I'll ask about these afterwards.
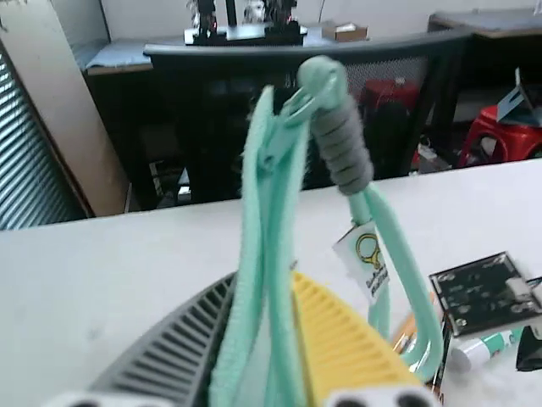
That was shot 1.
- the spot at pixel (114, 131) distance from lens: 143.8 cm
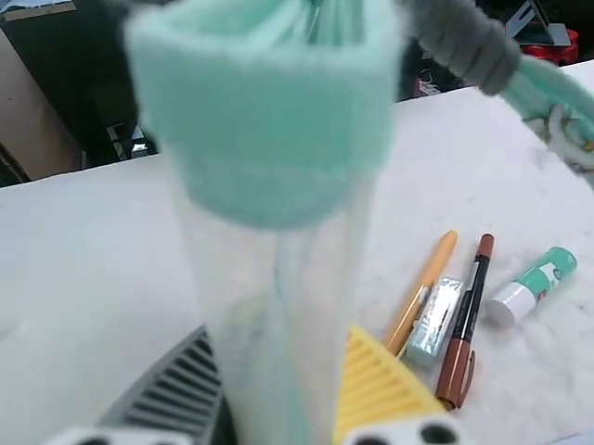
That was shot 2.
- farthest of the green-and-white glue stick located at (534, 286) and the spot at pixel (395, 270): The spot at pixel (395, 270)
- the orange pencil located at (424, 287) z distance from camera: 27.8 cm
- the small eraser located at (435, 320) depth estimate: 25.1 cm
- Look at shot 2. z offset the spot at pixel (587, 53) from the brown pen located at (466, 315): 140.9 cm
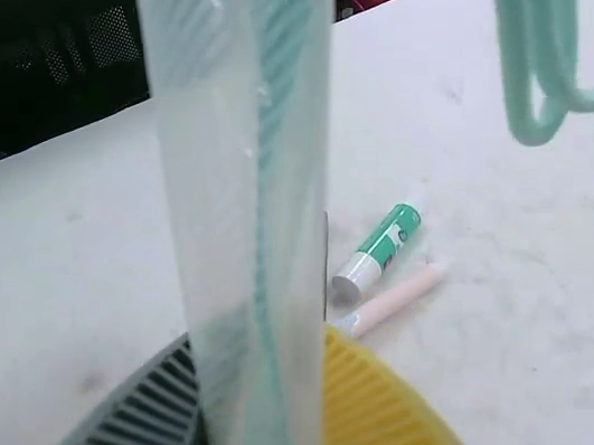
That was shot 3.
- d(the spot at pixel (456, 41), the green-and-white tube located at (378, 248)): 30.6 cm
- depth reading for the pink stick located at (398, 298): 28.1 cm
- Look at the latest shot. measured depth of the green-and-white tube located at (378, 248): 29.1 cm
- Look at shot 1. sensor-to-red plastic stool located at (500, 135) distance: 156.2 cm
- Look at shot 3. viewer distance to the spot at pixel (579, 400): 23.0 cm
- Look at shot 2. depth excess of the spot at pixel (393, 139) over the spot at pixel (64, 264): 9.0 cm
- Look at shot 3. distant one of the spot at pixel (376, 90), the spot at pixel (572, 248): The spot at pixel (376, 90)
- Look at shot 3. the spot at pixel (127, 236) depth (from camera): 34.7 cm
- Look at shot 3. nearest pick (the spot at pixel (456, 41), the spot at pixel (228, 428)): The spot at pixel (228, 428)
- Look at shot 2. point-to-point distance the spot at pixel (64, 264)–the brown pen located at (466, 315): 30.5 cm
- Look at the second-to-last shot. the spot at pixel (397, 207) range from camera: 35.4 cm
